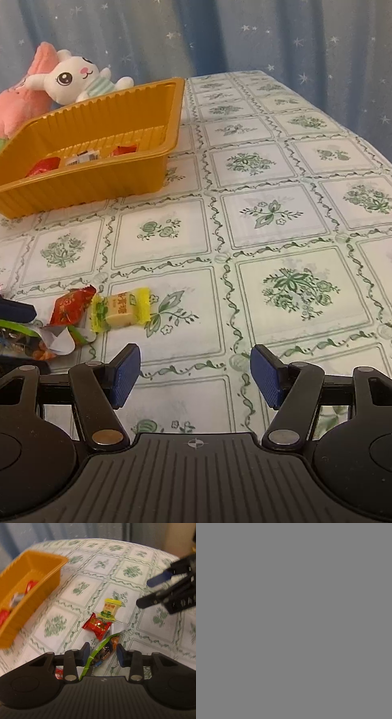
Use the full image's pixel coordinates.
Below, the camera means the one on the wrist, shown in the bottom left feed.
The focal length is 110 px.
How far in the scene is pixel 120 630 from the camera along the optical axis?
0.571ft

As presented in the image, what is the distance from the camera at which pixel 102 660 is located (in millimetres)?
153

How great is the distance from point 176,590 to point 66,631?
18.1 centimetres

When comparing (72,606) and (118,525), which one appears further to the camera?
(118,525)

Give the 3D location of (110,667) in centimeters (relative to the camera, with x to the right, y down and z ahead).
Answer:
(1.9, 7.0, 15.8)

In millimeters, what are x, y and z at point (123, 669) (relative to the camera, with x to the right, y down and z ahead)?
(37, 73, 154)

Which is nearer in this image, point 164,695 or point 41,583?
point 164,695

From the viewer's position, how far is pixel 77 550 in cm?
31.8

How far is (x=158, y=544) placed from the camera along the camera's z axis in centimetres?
84.7

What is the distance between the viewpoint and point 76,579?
250 mm

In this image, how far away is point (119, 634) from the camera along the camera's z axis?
17.5cm

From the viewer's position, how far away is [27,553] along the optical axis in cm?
25.2

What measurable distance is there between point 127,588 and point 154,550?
214 mm

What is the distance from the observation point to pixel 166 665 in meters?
0.072

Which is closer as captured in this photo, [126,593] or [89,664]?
[89,664]

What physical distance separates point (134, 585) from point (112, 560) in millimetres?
106

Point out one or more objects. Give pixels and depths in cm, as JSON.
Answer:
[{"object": "green-edged snack packet", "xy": [102, 654], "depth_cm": 15.2}]

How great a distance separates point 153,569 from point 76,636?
9.44 inches
